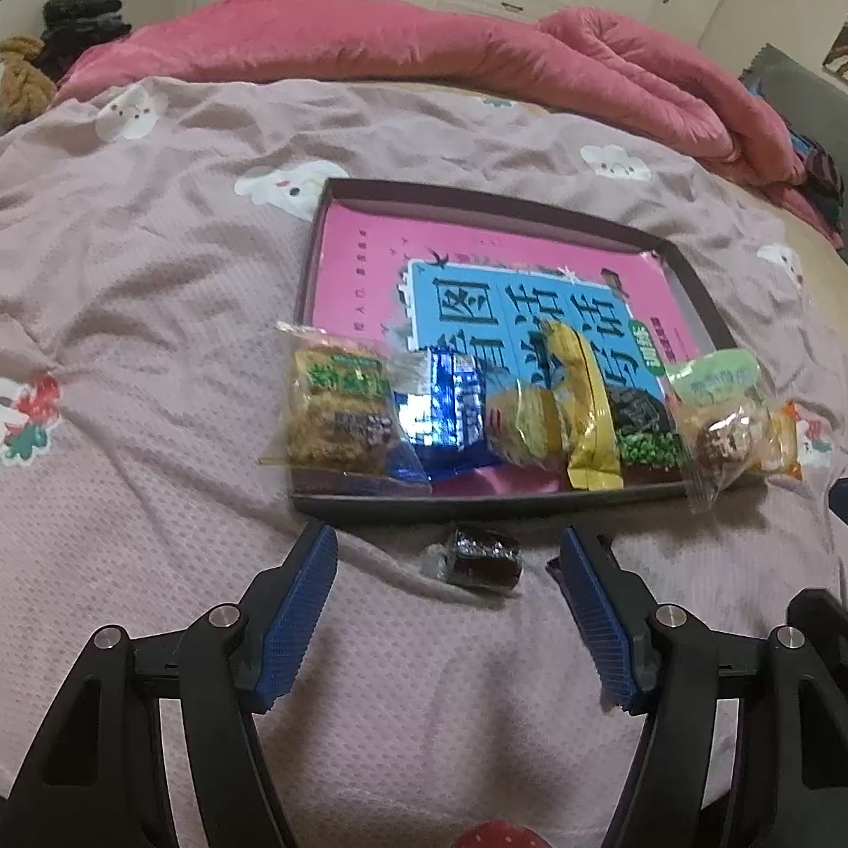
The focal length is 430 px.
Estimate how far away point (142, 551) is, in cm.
14.1
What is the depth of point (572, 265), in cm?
31.5
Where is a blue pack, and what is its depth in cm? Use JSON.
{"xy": [441, 408], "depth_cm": 19.1}
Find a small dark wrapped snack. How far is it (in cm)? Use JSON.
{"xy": [479, 555], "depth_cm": 16.8}
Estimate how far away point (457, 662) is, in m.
0.160
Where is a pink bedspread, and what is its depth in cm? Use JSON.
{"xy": [112, 359], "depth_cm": 18.3}
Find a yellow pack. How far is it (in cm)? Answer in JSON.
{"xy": [584, 401], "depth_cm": 20.7}
